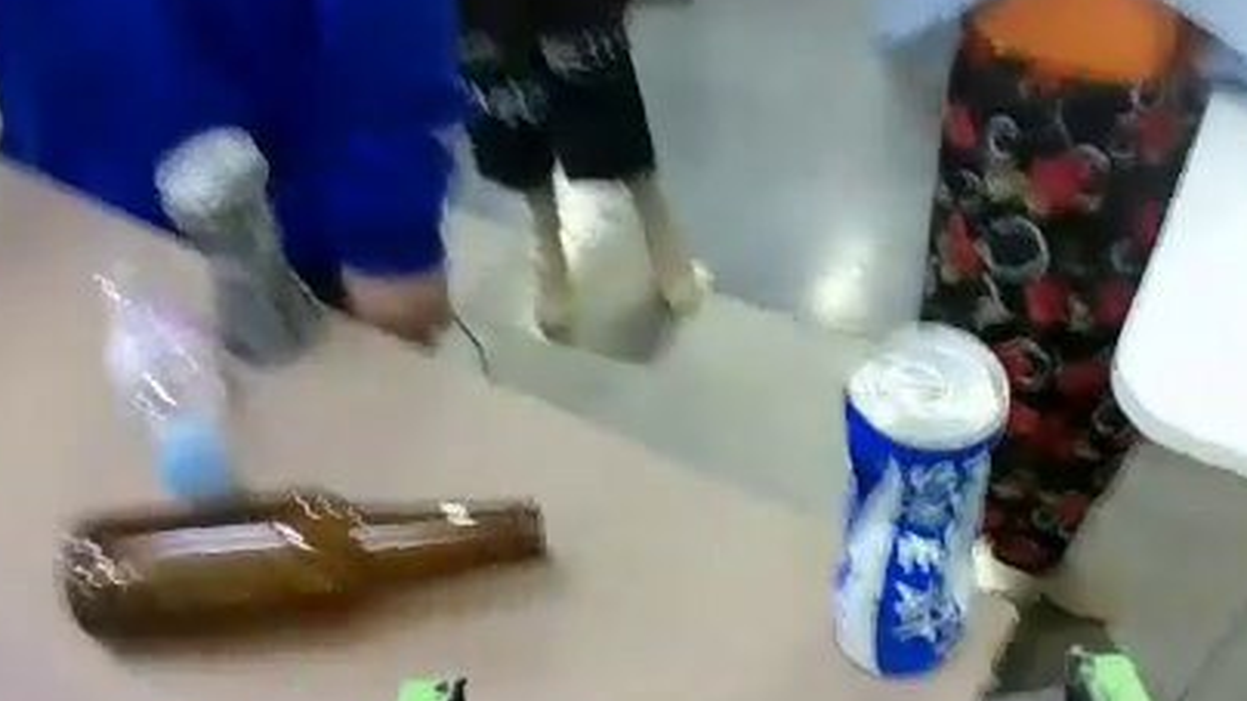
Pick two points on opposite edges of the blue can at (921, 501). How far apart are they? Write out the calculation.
Physical size ≈ 4.6 cm
Edge pixels: (843, 496), (982, 505)
Size in the image = sqrt((982 - 843)^2 + (505 - 496)^2) = 139 px
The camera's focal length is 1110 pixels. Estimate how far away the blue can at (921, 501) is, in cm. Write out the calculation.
Depth = focal length * physical size / size in the image = 1110 * 4.6 / 139 = 36.7 cm
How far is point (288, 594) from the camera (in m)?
0.40
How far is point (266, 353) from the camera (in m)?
0.54
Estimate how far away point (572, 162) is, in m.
1.80
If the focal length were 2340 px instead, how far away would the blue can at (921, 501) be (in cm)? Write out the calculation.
Depth = focal length * physical size / size in the image = 2340 * 4.6 / 139 = 77.4 cm
